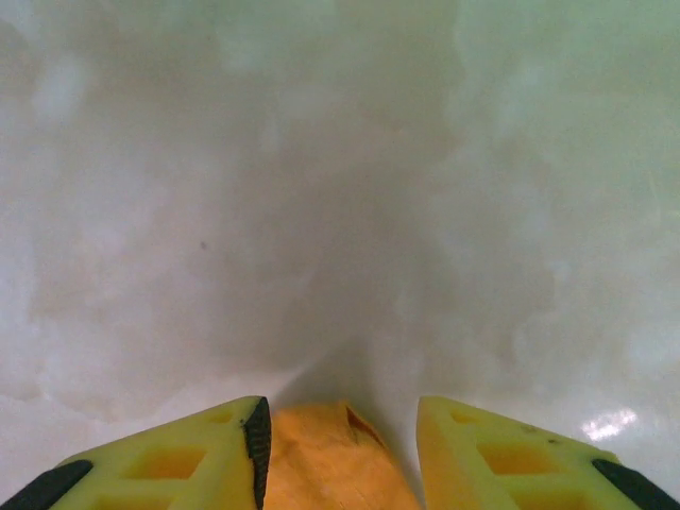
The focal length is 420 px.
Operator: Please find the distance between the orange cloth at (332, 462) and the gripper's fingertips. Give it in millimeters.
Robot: roughly 19 mm
